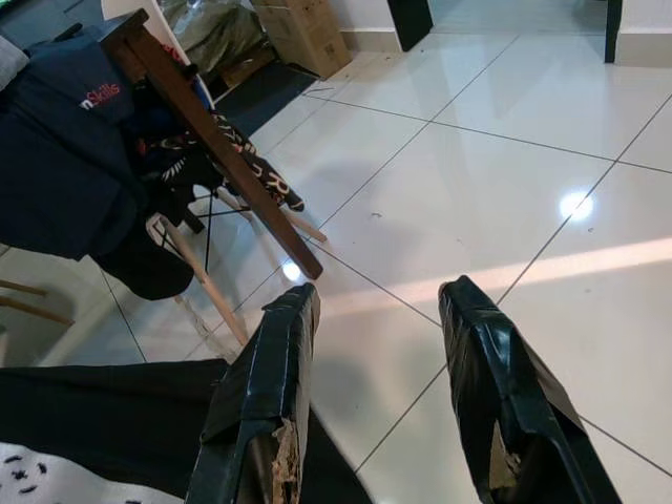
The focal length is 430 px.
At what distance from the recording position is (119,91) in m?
0.63

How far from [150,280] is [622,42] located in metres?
1.30

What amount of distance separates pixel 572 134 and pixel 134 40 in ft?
3.25

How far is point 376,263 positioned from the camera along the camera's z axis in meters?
1.07

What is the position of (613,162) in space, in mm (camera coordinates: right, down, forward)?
(630, -197, 967)

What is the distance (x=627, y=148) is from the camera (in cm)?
97.4

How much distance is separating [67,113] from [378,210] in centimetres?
77.2

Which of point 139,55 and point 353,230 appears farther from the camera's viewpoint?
point 353,230

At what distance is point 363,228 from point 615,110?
0.69m

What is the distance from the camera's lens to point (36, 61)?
0.58m

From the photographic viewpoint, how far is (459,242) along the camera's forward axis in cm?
100.4

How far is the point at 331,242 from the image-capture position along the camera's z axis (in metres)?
1.18

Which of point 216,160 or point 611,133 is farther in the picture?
point 611,133

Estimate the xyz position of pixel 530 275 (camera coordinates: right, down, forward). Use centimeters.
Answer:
(40.2, 5.6, 88.3)

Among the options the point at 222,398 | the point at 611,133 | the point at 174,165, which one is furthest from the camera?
the point at 611,133

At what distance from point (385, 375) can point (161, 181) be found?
587mm

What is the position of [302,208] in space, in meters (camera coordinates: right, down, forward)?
(-0.081, -0.096, 1.023)

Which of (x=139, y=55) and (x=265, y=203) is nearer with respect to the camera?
(x=139, y=55)

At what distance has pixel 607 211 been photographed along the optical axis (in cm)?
89.9

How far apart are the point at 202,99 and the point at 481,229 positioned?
0.68 meters

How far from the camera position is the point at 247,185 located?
2.919ft

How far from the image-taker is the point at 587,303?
808mm

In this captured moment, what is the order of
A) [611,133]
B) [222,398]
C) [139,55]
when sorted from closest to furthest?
[222,398] → [139,55] → [611,133]
